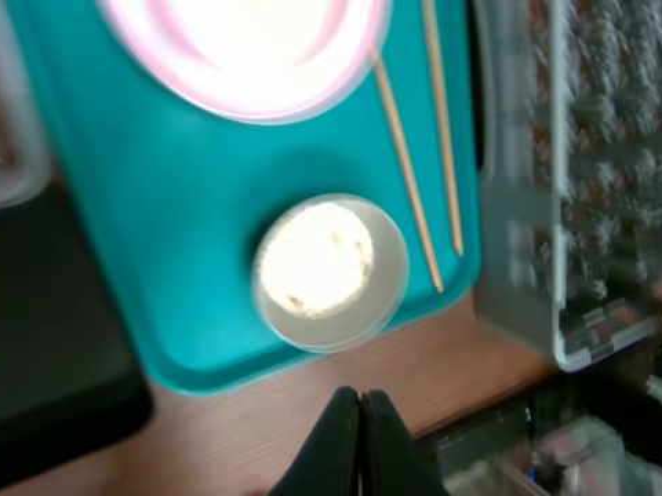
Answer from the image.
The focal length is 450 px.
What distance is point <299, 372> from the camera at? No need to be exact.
41 cm
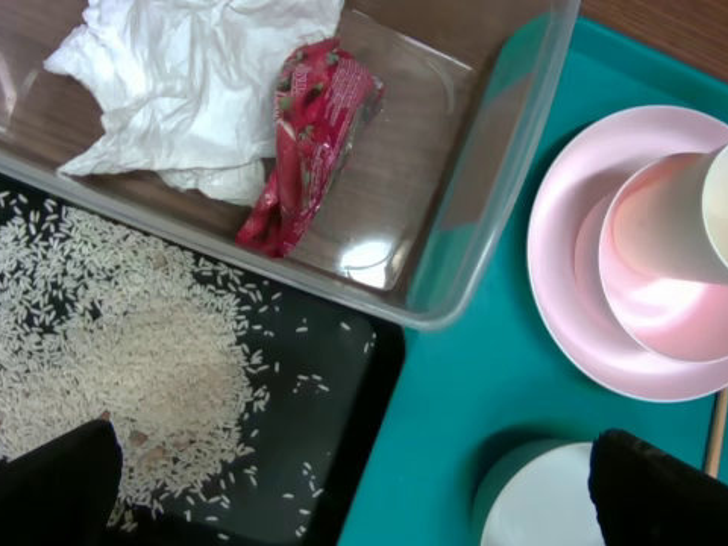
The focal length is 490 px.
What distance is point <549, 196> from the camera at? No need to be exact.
31 cm
